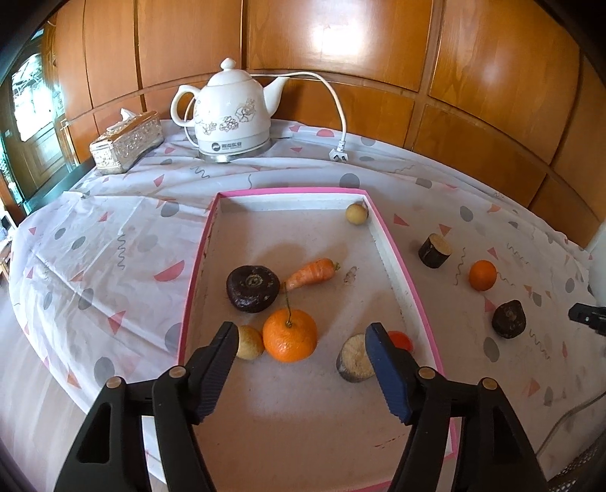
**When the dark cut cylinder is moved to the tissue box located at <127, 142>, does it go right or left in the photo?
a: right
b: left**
b

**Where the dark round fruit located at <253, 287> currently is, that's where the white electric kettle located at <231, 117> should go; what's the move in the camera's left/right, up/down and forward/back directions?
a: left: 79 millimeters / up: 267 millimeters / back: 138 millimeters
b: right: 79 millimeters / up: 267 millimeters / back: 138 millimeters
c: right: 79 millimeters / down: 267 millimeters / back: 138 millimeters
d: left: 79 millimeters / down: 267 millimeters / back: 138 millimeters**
c

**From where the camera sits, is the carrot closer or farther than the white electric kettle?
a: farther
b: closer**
b

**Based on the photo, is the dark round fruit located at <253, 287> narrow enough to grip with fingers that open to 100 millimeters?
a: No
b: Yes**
b

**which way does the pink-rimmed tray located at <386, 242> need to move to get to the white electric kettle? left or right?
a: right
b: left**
b

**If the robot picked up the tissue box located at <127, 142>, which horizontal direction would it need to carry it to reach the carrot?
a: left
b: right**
b

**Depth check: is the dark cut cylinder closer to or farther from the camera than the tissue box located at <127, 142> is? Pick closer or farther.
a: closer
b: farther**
a

